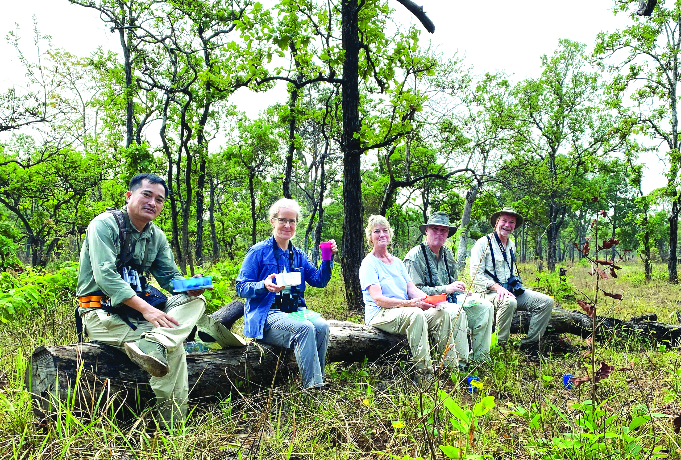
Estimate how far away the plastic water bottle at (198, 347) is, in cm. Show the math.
Opposite edges: (184, 348), (209, 347)
Actual size ~ 23.9 cm
Size in pixels = sqrt((209 - 184)**2 + (348 - 347)**2) = 25 px
Focal length ~ 380 px
Distance from the camera = focal length * actual size / size in pixels = 380 * 23.9 / 25 = 363.3 cm
